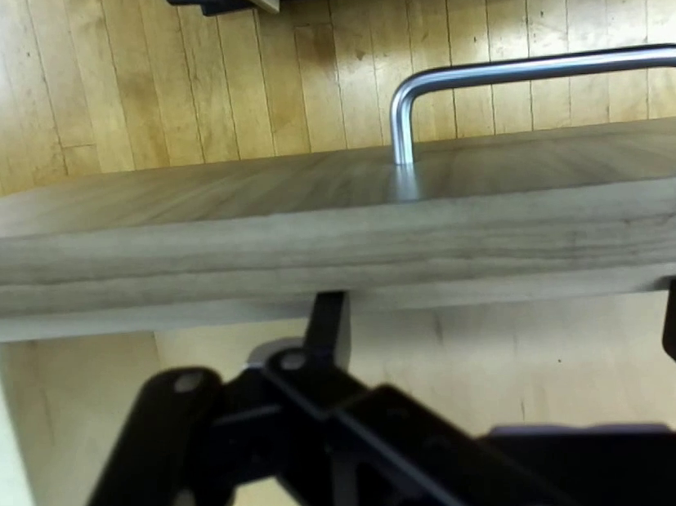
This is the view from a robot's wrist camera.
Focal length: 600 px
**Question:** what depth is the surface at [150, 486] at
**Answer:** The depth is 3.5 inches.

**Question:** what depth is the surface at [184, 429] at
**Answer:** The depth is 3.9 inches.

**Question:** what depth is the surface at [528, 21] at
**Answer:** The depth is 31.9 inches.

**Question:** what depth is the surface at [614, 191] at
**Answer:** The depth is 5.3 inches.

**Question:** what depth is the surface at [29, 474] at
**Answer:** The depth is 8.3 inches.

**Question:** what depth is the surface at [0, 256] at
**Answer:** The depth is 6.4 inches.

